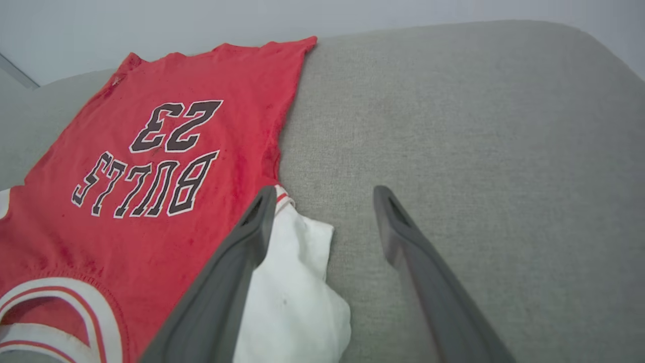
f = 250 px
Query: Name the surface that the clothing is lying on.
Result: a grey fabric-like surface
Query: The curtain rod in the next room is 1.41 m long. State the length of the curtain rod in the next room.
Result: The curtain rod in the next room is 1.41 m long.
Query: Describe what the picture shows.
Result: A red jersey reading BULLS 23, seen upside down, lies beside a piece of white fabric on a grey surface, with two dark gripper fingers in the foreground.
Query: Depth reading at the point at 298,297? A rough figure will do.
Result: 154 millimeters
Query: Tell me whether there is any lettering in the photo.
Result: Yes, there is lettering on the red fabric.
